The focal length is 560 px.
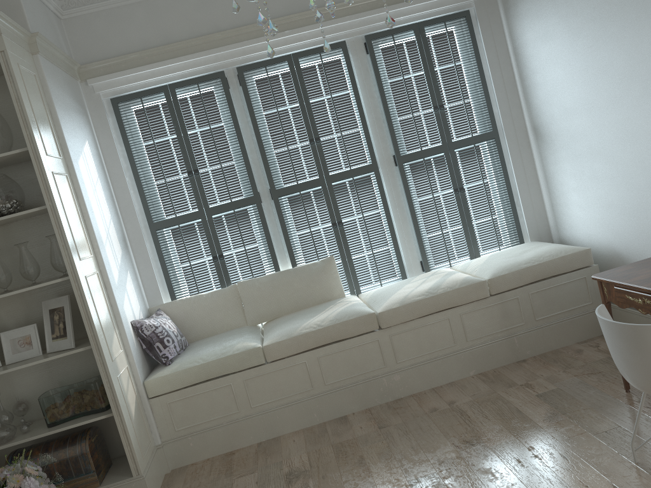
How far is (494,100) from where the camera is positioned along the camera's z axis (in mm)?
4558

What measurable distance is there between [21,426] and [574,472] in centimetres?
296

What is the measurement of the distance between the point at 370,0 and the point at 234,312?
2609 millimetres

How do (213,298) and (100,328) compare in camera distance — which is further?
(213,298)

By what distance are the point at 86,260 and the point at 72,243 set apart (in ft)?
0.59

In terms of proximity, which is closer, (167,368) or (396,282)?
(167,368)

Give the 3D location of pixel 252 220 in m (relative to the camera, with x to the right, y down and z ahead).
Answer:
(-0.57, -0.18, 4.34)

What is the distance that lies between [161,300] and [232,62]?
190 centimetres

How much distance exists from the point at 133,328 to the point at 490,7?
362cm

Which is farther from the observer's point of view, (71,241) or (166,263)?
(166,263)

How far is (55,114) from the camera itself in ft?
11.1

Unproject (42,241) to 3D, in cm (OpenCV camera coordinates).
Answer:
(-172, -2, 342)

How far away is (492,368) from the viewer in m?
3.85

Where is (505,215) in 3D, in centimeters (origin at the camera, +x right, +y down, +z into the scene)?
(146, -23, 458)

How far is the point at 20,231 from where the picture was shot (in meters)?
3.40

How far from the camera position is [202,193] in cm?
428

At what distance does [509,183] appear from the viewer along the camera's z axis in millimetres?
4562

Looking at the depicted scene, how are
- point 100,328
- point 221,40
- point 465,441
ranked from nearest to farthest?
1. point 465,441
2. point 100,328
3. point 221,40

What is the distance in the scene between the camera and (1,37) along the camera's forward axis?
9.71 ft

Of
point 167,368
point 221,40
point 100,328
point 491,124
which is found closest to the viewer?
point 100,328

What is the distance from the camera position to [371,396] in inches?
148

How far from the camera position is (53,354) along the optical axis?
10.6 ft

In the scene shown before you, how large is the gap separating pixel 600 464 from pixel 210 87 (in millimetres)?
3519
